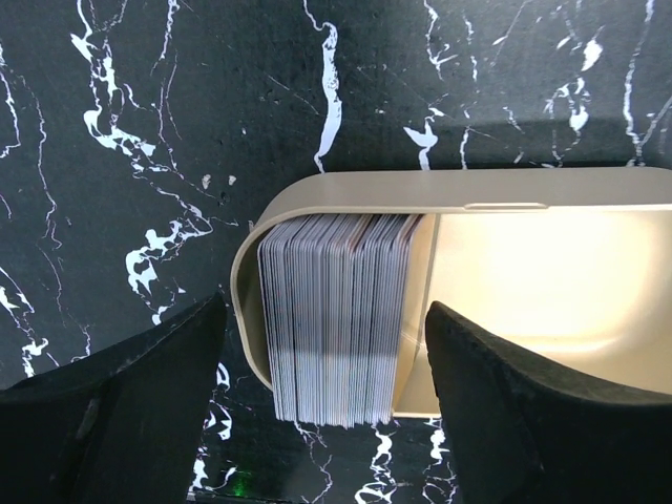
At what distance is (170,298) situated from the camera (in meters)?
0.218

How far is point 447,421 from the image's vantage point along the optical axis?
0.393 feet

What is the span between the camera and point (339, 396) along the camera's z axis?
0.517 ft

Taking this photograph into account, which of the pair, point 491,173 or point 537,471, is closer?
point 537,471

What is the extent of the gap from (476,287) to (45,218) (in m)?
0.209

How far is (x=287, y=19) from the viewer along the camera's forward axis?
0.477ft

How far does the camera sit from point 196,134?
171 millimetres

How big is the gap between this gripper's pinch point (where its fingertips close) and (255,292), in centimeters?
3.4

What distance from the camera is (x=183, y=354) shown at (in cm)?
10.7

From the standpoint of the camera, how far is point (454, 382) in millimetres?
114

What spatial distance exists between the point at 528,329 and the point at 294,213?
0.447ft

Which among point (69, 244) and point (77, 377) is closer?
point (77, 377)

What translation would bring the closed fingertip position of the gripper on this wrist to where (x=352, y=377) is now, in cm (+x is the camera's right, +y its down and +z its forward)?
(1.1, 2.6, 0.2)

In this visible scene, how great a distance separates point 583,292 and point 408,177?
0.336 feet

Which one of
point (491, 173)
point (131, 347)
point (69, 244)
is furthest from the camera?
point (69, 244)

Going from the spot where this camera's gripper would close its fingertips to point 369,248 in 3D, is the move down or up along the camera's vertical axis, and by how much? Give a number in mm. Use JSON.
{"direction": "up", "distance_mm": 21}

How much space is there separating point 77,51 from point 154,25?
0.114 feet

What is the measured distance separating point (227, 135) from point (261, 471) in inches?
9.44

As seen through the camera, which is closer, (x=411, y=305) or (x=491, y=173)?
(x=491, y=173)

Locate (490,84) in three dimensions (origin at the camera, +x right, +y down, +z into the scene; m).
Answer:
(0.059, -0.062, 0.149)

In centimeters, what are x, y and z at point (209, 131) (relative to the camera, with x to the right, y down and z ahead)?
(-4.9, -5.1, 16.9)

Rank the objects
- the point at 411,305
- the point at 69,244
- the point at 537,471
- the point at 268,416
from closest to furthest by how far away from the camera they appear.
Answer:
the point at 537,471
the point at 411,305
the point at 69,244
the point at 268,416

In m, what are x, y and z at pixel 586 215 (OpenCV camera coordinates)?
(0.105, -0.016, 0.166)

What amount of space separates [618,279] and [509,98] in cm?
9.7

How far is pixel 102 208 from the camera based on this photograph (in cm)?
19.4

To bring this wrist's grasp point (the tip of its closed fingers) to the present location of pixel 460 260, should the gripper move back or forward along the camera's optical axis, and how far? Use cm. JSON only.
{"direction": "forward", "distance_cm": 3.1}

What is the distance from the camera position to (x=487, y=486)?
0.090m
